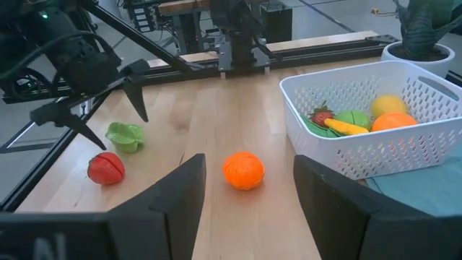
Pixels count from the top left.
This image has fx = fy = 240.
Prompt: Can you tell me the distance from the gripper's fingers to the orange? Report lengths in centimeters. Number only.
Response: 18

